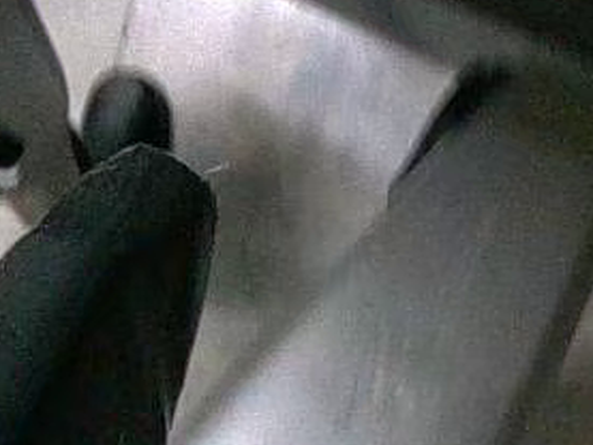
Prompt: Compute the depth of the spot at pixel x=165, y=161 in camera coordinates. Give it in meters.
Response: 0.096 m.

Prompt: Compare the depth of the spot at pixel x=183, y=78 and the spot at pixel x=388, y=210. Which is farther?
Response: The spot at pixel x=183, y=78.

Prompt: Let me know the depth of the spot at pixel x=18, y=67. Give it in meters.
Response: 0.499 m.

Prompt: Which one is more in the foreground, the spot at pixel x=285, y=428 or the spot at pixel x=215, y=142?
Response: The spot at pixel x=285, y=428.

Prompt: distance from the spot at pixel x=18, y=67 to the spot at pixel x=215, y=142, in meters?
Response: 0.209 m.

